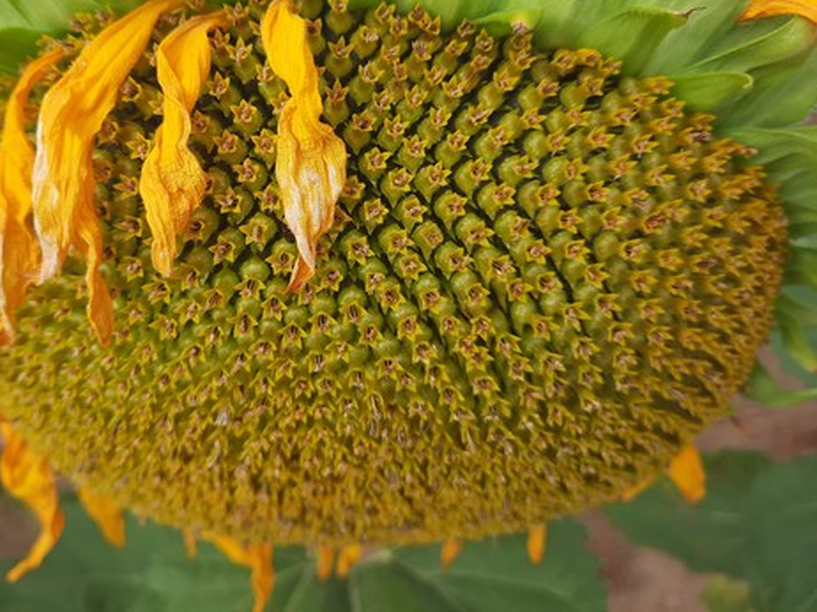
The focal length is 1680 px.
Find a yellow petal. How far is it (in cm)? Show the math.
Location: (75, 149)
Edge pixels: (96, 333), (114, 22)
Size in the image = √((114 − 96)² + (333 − 22)²) = 312 px
True size ≈ 6.0 cm
Distance from the camera = focal length × true size ÷ size in the image = 1680 × 6.0 ÷ 312 = 32.3 cm
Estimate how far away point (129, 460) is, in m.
0.360
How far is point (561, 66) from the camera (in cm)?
33.3
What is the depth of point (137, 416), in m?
0.347
